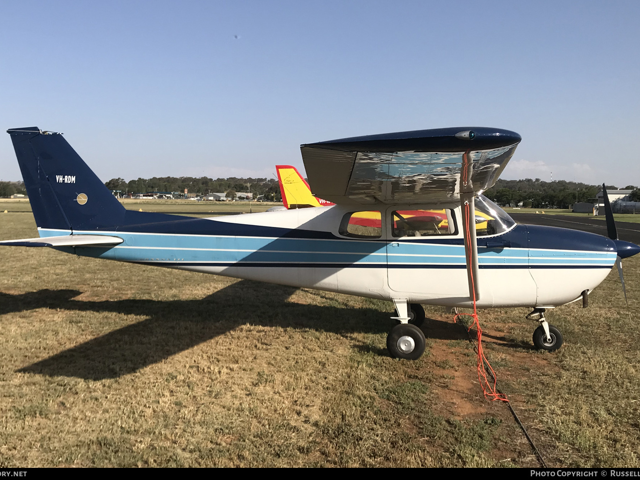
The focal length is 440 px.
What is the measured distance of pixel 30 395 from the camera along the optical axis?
4483 mm

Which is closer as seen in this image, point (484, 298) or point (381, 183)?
point (381, 183)

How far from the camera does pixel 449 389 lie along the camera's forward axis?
193 inches

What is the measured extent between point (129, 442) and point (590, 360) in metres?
5.39

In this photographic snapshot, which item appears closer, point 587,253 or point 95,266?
point 587,253

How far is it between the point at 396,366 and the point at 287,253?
2174mm

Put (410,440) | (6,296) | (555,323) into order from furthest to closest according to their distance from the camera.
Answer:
(6,296) → (555,323) → (410,440)

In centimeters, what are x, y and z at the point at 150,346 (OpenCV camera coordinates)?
(-234, 148, 604)

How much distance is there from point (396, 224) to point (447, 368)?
197cm

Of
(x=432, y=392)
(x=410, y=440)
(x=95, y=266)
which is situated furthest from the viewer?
(x=95, y=266)

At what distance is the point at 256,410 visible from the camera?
4.30 metres

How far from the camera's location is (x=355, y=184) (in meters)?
4.92

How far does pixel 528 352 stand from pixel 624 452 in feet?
8.29

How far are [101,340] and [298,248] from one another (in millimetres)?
3119

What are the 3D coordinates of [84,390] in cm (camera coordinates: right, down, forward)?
(-249, 160, 462)

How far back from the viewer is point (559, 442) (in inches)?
148

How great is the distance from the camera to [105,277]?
37.5 ft

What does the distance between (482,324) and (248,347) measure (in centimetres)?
392

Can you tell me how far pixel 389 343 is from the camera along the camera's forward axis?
578 centimetres

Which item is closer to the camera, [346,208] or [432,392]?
[432,392]

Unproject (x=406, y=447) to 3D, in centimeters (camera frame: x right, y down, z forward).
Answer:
(71, 172, 364)

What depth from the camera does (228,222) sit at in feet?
21.7

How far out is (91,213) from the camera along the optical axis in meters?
7.15
